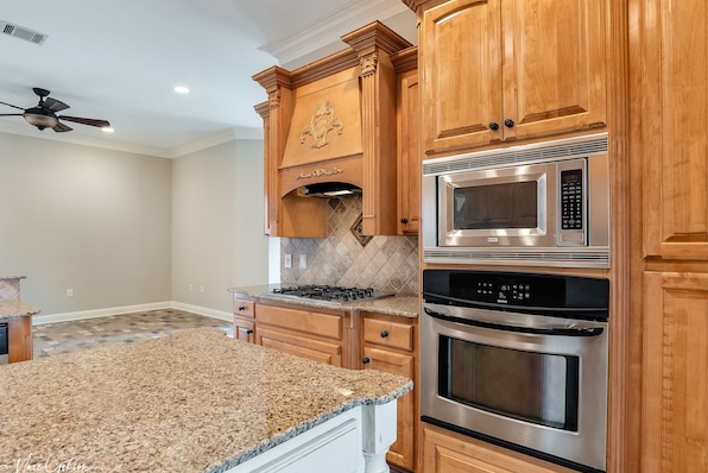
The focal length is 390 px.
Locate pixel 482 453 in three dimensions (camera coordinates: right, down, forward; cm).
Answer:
(58, 97, 172)

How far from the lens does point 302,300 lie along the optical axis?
253 cm

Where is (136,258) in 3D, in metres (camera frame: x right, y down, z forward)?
(-3.91, 0.40, 7.13)

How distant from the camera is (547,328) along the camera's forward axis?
1539mm

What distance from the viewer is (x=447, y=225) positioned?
185 centimetres

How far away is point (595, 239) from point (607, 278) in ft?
0.50

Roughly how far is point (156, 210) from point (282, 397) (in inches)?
294

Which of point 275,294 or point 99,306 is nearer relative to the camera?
point 275,294

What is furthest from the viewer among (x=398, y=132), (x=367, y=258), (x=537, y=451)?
(x=367, y=258)

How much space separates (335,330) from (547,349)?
1221 millimetres

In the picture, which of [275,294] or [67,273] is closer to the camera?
[275,294]

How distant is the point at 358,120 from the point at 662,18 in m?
1.63

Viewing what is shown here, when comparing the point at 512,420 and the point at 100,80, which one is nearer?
the point at 512,420

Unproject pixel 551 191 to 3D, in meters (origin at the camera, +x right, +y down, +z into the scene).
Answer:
(0.79, -0.18, 1.55)

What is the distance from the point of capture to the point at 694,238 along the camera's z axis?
1290 millimetres

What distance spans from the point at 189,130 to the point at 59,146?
2.10 metres

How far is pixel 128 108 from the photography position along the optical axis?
17.2 feet

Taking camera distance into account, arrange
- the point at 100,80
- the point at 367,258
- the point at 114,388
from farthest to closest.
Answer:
the point at 100,80 > the point at 367,258 > the point at 114,388

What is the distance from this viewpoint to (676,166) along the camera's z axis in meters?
1.32

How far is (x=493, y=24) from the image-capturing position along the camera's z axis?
170 cm

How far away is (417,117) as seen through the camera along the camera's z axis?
2373 mm

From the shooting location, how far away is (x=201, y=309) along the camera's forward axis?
6908mm

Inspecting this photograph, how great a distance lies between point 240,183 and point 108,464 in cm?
598
